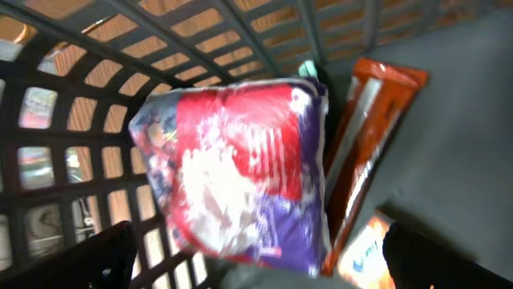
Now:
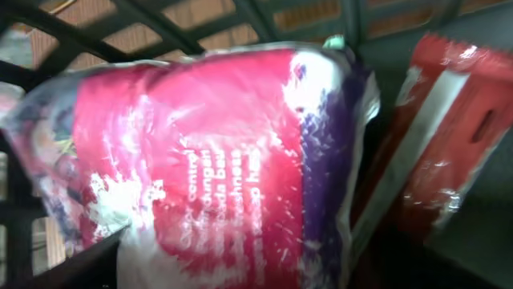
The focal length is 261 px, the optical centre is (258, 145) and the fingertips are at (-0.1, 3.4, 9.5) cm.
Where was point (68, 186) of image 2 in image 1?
[169, 159]
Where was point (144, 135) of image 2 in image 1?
[223, 126]
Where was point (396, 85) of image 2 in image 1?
[346, 87]
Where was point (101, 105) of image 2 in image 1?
[194, 113]
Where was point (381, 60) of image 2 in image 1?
[337, 72]
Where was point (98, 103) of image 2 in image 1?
[192, 112]
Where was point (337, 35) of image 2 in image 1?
[309, 61]
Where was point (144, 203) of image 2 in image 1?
[223, 158]
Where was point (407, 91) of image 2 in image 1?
[351, 91]
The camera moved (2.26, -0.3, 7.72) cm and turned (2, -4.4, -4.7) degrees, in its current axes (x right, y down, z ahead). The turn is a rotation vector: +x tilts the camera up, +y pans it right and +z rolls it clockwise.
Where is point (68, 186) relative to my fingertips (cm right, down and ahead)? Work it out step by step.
In image 1: (169, 159)
Lens distortion: small
Without the rotation = (169, 159) rotated by (-2, 4.4, 4.7) degrees = (189, 161)
Parallax in x = 189 - 68 = 121 px
Pixels from centre = 189 - 258 = -69 px
Depth = (focal length * move right - pixels from centre * move ahead) / parallax = (261 * 2.26 - (-69) * 7.72) / 121 = (589.86 - (-532.68)) / 121 = 1122.54 / 121 = 9.3 cm
Right of the camera = (x - centre x) * depth / focal length = (68 - 258) * 9.3 / 261 = -6.8 cm
Down from the camera = (y - centre y) * depth / focal length = (186 - 145) * 9.3 / 261 = 1.5 cm
From the fingertips = (right, down, depth) - fingertips = (-6.8, 1.5, 9.3) - (-0.1, 3.4, 9.5) = (-6.7, -1.9, -0.2) cm
Between the fingers? no
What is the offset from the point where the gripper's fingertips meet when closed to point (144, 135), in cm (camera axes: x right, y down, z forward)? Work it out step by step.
In image 1: (223, 126)
Lens distortion: small
Without the rotation = (223, 126) rotated by (-2, 4.4, 4.7) degrees = (245, 133)
Parallax in x = 245 - 144 = 101 px
Pixels from centre = 245 - 258 = -13 px
Depth = (focal length * move right - pixels from centre * move ahead) / parallax = (261 * 2.26 - (-13) * 7.72) / 101 = (589.86 - (-100.36)) / 101 = 690.22 / 101 = 6.8 cm
Right of the camera = (x - centre x) * depth / focal length = (144 - 258) * 6.8 / 261 = -3.0 cm
Down from the camera = (y - centre y) * depth / focal length = (135 - 145) * 6.8 / 261 = -0.3 cm
From the fingertips = (right, down, depth) - fingertips = (-3.0, -0.3, 6.8) - (-0.1, 3.4, 9.5) = (-2.9, -3.7, -2.7) cm
Between the fingers? no
